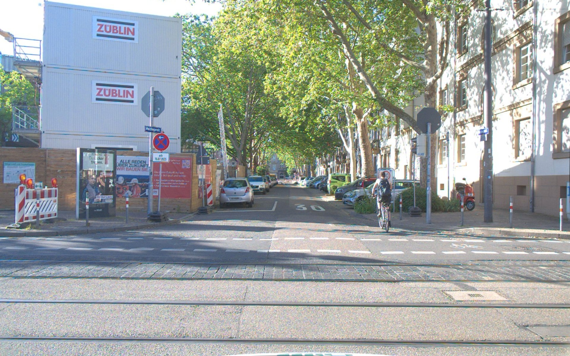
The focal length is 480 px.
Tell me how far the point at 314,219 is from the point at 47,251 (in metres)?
10.0

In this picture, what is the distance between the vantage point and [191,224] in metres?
16.4

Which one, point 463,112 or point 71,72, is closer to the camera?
point 71,72

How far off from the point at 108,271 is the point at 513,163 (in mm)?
19467

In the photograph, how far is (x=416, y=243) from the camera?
12.0 metres

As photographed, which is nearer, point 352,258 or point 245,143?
point 352,258

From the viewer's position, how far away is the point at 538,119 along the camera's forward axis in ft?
65.6

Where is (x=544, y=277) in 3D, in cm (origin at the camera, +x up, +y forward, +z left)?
(-161, 793, -421)

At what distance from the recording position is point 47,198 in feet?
51.0

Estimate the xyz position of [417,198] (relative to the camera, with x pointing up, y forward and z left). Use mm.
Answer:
(-920, 20290, -5416)

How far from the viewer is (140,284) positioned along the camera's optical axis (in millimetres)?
7108

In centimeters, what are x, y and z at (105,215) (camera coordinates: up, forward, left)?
(-139, 1717, 660)

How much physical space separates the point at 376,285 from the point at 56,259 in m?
6.24

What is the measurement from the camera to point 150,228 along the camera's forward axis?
15.4 m

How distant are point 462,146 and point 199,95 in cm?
3692

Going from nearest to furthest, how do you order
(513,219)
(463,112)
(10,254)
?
(10,254), (513,219), (463,112)

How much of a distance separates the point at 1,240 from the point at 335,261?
8797mm

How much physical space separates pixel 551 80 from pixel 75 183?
20.0 meters

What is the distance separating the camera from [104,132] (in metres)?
22.2

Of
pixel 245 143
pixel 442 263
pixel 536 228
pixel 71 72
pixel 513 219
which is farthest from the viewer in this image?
pixel 245 143

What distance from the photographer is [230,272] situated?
8216mm

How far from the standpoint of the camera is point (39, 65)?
21233mm
